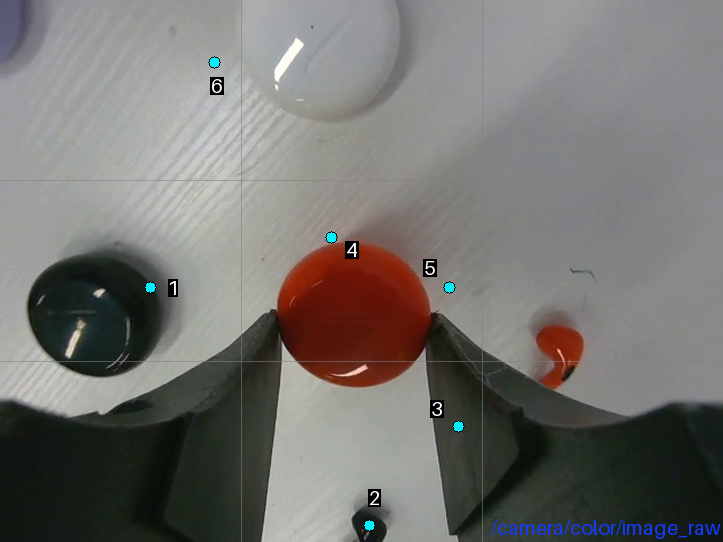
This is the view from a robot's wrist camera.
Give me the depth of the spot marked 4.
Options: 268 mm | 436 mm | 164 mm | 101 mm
164 mm
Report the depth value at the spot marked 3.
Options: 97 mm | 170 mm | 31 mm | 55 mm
97 mm
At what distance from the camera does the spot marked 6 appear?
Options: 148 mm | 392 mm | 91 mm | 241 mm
148 mm
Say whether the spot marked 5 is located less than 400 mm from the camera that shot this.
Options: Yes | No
Yes
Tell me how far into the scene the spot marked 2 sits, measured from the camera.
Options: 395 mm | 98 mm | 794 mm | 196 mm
196 mm
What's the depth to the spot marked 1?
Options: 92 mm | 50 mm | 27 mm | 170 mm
170 mm
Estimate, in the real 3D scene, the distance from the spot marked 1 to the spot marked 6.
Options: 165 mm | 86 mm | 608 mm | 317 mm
86 mm
